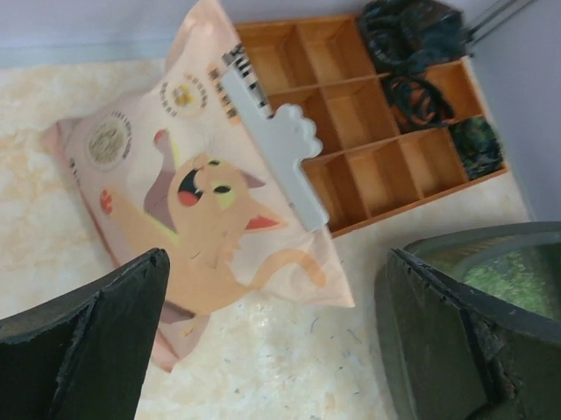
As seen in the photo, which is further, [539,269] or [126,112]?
[539,269]

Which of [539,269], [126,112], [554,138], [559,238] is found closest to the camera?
[126,112]

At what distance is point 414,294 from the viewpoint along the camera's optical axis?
12.0cm

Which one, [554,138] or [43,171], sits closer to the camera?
[43,171]

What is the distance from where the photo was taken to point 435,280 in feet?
0.360

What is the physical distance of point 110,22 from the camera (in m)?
0.387

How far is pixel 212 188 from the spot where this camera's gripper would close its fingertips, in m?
0.170

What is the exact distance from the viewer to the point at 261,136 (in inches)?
12.22

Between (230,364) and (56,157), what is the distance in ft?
0.881

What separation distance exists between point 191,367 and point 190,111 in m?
0.245

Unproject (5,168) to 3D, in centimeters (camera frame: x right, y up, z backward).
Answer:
(-25.6, 3.9, -34.6)

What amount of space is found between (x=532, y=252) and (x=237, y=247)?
19.04 inches

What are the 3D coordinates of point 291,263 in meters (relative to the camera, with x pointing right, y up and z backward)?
(0.009, -0.043, -0.305)

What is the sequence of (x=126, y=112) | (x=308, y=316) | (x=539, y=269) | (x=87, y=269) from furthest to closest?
(x=539, y=269) → (x=308, y=316) → (x=87, y=269) → (x=126, y=112)

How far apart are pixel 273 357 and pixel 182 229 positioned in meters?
0.192

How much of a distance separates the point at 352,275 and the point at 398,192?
0.123m

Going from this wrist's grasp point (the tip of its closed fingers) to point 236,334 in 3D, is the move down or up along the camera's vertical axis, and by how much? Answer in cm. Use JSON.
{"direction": "down", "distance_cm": 11.1}

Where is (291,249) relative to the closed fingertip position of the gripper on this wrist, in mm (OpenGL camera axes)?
(10, -13, -157)

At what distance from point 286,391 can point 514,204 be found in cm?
46.0

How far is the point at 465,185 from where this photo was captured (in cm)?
49.6

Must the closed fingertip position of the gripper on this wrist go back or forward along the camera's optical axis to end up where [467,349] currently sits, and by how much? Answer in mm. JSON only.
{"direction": "back", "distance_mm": 63}

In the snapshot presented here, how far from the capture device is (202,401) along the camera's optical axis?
0.368 m

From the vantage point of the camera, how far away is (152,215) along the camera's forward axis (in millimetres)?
297

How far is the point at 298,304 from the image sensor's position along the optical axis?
42.6 centimetres

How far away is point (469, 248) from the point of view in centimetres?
40.0

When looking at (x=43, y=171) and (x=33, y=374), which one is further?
(x=43, y=171)

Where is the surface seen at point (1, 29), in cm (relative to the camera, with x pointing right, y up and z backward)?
(-26.4, 17.1, -35.1)
